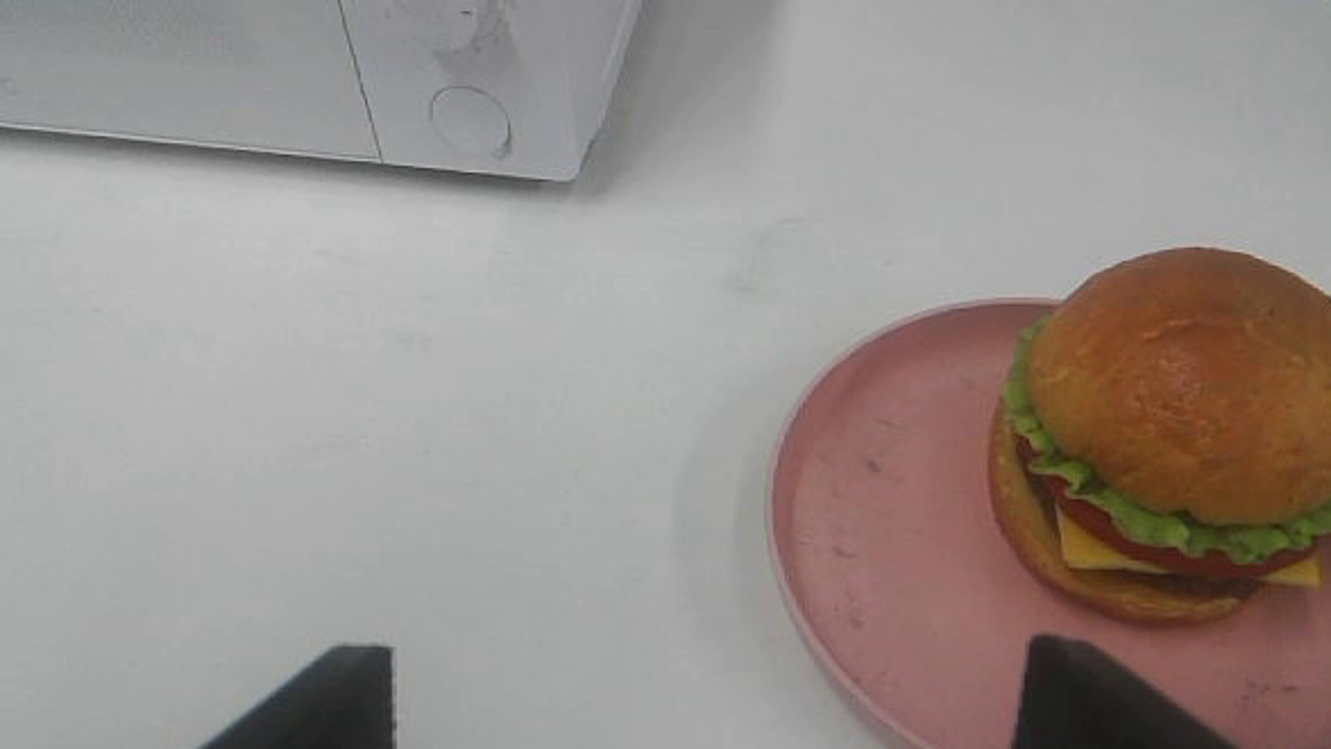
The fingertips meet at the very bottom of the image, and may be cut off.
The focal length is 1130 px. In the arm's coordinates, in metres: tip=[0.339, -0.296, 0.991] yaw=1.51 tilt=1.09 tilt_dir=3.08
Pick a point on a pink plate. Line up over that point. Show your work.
Pink plate: at (910, 586)
Spot straight below the gripper: below the image
Offset right in the image ≈ 0.078 m
Offset up in the image ≈ 0.167 m
Image right, in the arm's axes = (cos(yaw), sin(yaw)) = (cos(1.51), sin(1.51)) = (0.061, 0.998)
Image up, in the arm's axes = (-sin(yaw), cos(yaw)) = (-0.998, 0.061)
Move = offset right × image right + offset up × image up = 0.078 × (0.061, 0.998) + 0.167 × (-0.998, 0.061) = (-0.162, 0.088) m
Target = tip + move = (0.339, -0.296) + (-0.162, 0.088) = (0.177, -0.208) m
Length of the move = √((-0.162)² + 0.088²) = 0.184 m
Lined up already (within 0.02 m)? 0.184 ≥ 0.02, so no
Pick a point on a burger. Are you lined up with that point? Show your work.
Burger: at (1193, 430)
Spot straight below the gripper: below the image
Offset right in the image ≈ 0.149 m
Offset up in the image ≈ 0.166 m
Image right, in the arm's axes = (cos(yaw), sin(yaw)) = (cos(1.51), sin(1.51)) = (0.061, 0.998)
Image up, in the arm's axes = (-sin(yaw), cos(yaw)) = (-0.998, 0.061)
Move = offset right × image right + offset up × image up = 0.149 × (0.061, 0.998) + 0.166 × (-0.998, 0.061) = (-0.157, 0.159) m
Target = tip + move = (0.339, -0.296) + (-0.157, 0.159) = (0.182, -0.137) m
Length of the move = √((-0.157)² + 0.159²) = 0.223 m
Lined up (within 0.02 m)? 0.223 ≥ 0.02, so no
